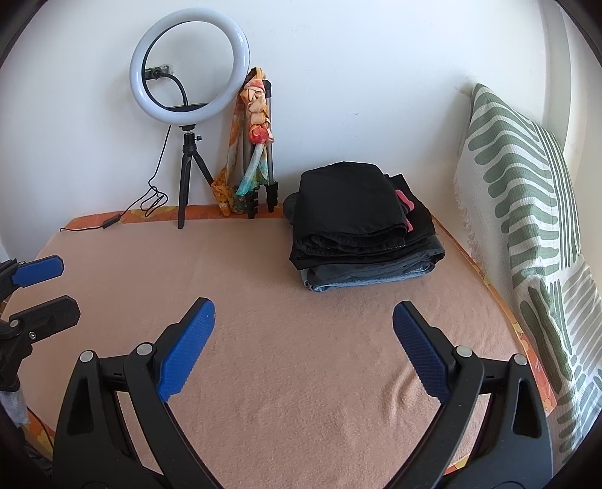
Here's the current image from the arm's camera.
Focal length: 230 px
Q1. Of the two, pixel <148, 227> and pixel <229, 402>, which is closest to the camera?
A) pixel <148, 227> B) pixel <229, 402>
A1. B)

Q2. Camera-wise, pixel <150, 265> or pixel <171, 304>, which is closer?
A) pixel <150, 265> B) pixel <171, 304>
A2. B)

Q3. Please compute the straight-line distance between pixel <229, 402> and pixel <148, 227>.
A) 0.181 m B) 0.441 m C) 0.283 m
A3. B)

